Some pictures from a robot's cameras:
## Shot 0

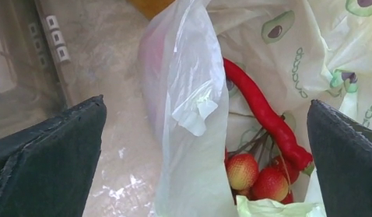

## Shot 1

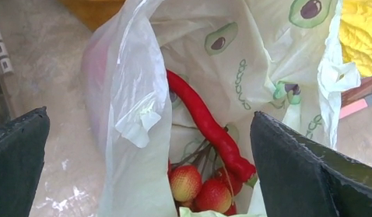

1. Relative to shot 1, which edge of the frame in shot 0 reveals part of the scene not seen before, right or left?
Left.
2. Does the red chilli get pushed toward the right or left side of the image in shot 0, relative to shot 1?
Right.
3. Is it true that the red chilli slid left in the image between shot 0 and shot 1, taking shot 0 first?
Yes.
